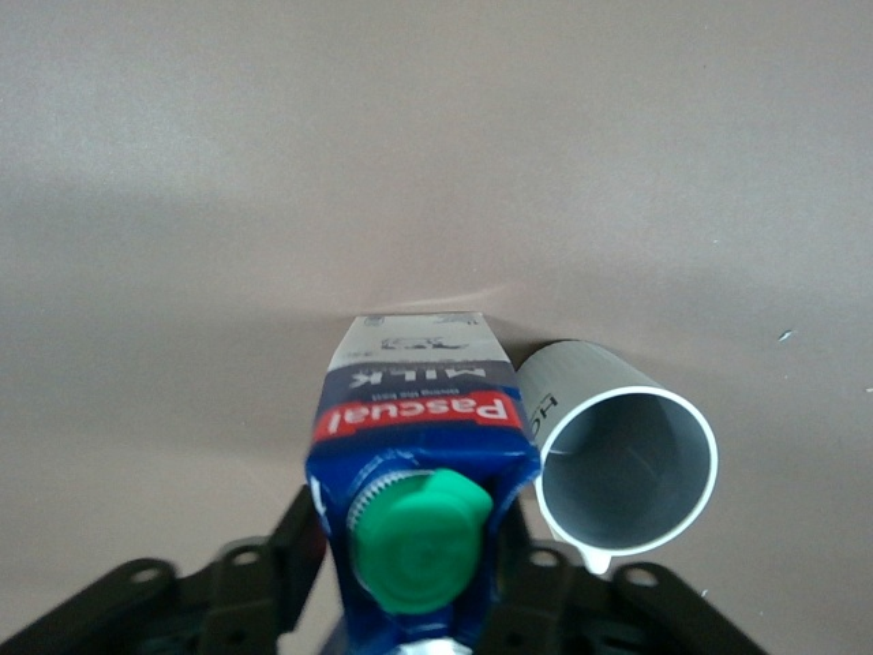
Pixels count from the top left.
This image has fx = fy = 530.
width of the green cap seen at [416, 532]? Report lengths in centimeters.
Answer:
Approximately 3.2 centimeters.
